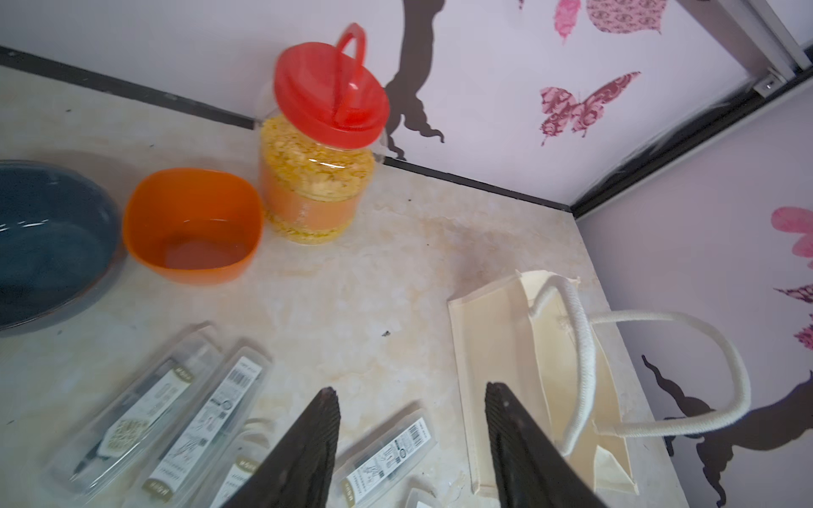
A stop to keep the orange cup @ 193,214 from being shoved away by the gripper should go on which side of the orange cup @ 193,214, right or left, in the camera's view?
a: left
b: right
a: left

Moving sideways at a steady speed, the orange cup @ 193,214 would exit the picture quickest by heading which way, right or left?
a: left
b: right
a: left

